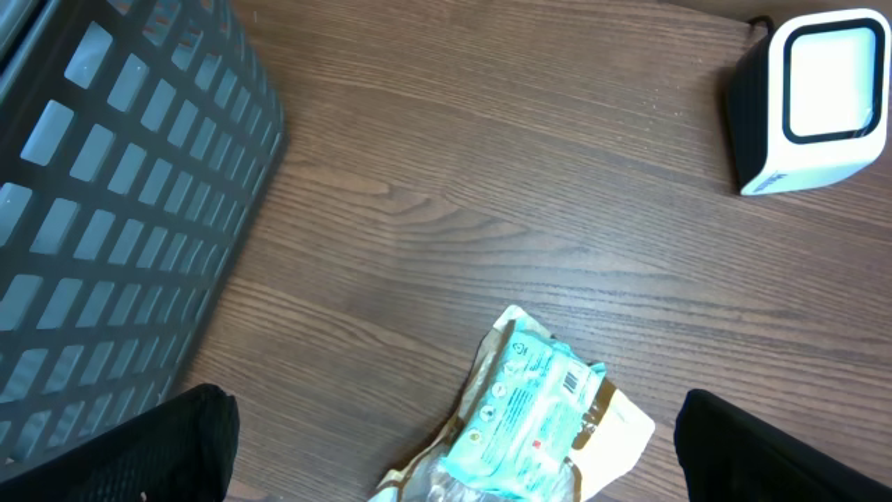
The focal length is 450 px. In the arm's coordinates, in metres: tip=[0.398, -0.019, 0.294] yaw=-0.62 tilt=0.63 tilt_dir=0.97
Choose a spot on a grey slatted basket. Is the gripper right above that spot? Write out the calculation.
Grey slatted basket: pixel (144, 138)
Spot straight below the gripper: (452, 352)
Gap right in the picture ≈ -0.160 m
Gap up in the picture ≈ 0.113 m
Picture right, in the arm's axes = (cos(yaw), sin(yaw)) = (cos(-0.62), sin(-0.62)) = (0.814, -0.581)
Picture up, in the arm's axes = (-sin(yaw), cos(yaw)) = (0.581, 0.814)
Move = gap right × picture right + gap up × picture up = -0.160 × (0.814, -0.581) + 0.113 × (0.581, 0.814) = (-0.065, 0.185) m
New position = tip + move = (0.398, -0.019) + (-0.065, 0.185) = (0.333, 0.166) m
Distance to move = √((-0.065)² + 0.185²) = 0.196 m
Lined up (within 0.02 m)? 0.196 ≥ 0.02, so no
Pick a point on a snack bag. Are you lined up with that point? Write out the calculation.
Snack bag: pixel (547, 432)
Spot straight below the gripper: (452, 352)
Gap right in the picture ≈ 0.070 m
Gap up in the picture ≈ -0.055 m
Picture right, in the arm's axes = (cos(yaw), sin(yaw)) = (cos(-0.62), sin(-0.62)) = (0.814, -0.581)
Picture up, in the arm's axes = (-sin(yaw), cos(yaw)) = (0.581, 0.814)
Move = gap right × picture right + gap up × picture up = 0.070 × (0.814, -0.581) + (-0.055) × (0.581, 0.814) = (0.025, -0.085) m
New position = tip + move = (0.398, -0.019) + (0.025, -0.085) = (0.423, -0.104) m
Distance to move = √(0.025² + (-0.085)²) = 0.089 m
Lined up (within 0.02 m)? 0.089 ≥ 0.02, so no
